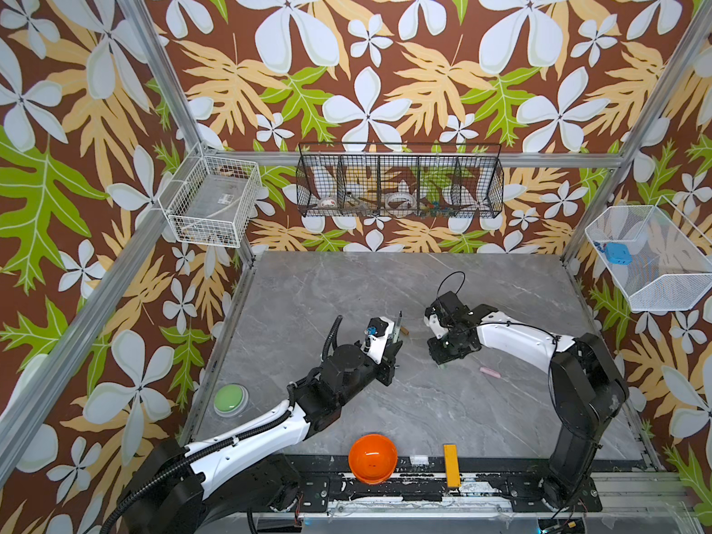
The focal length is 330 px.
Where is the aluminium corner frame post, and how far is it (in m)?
(700, 35), 0.718 m
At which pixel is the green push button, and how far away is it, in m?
(231, 400), 0.877 m
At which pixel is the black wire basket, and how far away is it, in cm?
(342, 178), 98.4 cm
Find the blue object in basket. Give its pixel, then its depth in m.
(617, 253), 0.871 m
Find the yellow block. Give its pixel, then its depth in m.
(450, 451), 0.809 m
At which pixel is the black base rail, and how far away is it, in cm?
(320, 483), 76.7 cm
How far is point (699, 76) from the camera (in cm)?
73.7
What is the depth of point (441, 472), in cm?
79.8
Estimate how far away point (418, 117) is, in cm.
87.5
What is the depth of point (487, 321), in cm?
65.0
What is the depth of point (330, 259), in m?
1.231
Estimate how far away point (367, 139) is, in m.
0.921
